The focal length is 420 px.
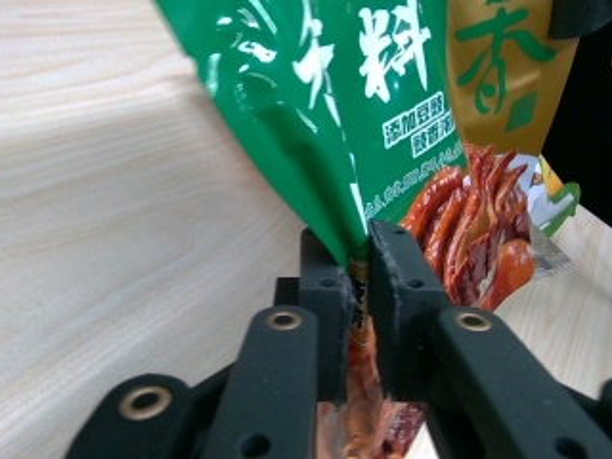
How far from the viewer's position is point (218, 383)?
0.068 metres

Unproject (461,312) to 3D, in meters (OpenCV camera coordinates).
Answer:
(0.028, 0.015, 0.073)

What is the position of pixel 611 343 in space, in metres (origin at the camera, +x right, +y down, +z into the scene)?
(0.197, 0.074, 0.261)

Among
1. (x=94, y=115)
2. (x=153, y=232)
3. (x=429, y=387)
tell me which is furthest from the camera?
(x=94, y=115)

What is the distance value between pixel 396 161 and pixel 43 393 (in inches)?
5.11

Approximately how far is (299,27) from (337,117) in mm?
19

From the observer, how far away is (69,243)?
168 millimetres

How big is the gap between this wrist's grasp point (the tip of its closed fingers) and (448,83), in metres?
0.066

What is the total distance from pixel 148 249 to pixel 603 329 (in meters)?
0.285

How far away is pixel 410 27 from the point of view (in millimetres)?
104

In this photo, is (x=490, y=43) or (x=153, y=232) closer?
(x=490, y=43)

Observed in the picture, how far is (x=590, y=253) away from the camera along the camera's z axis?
0.331 metres

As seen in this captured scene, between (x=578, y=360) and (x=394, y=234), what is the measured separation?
0.697ft

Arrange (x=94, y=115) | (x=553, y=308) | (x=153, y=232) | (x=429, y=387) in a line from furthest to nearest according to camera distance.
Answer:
(x=553, y=308) → (x=94, y=115) → (x=153, y=232) → (x=429, y=387)

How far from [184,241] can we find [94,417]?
14.0 cm

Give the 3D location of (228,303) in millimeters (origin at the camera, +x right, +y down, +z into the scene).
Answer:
(-33, 31, 177)

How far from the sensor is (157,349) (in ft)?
0.504

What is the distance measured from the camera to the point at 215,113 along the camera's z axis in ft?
0.861

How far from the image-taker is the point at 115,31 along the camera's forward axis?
283 mm

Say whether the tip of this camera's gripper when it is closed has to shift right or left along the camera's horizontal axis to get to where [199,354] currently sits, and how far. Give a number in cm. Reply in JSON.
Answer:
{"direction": "left", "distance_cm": 5.2}

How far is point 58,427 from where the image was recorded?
127 millimetres

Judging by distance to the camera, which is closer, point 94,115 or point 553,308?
point 94,115

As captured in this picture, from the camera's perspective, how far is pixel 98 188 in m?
0.192

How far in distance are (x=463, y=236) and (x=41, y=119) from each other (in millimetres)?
203

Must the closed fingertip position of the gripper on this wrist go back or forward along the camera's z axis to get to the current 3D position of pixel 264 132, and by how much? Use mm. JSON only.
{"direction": "back", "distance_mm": 32}

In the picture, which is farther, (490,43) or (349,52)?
(490,43)

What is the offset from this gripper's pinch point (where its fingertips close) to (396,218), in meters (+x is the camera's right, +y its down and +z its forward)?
(0.014, -0.011, 0.007)
